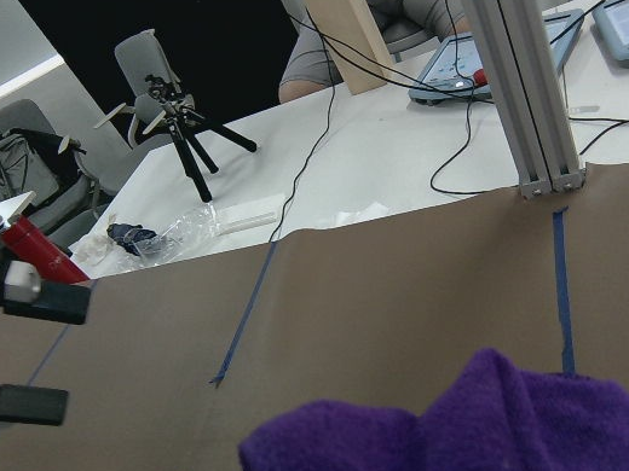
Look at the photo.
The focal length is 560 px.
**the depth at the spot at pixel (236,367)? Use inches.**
27.0

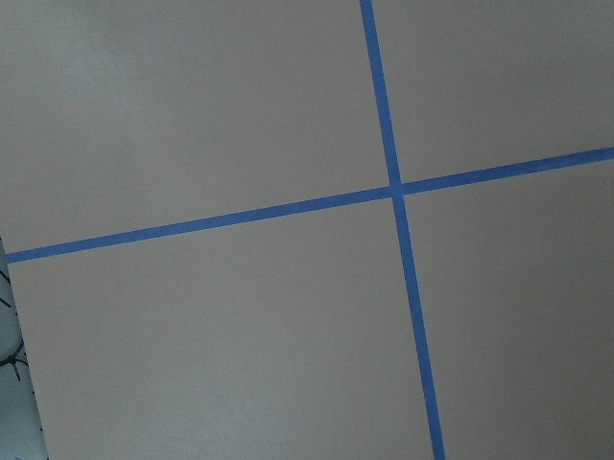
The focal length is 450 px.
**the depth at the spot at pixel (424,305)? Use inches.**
15.4

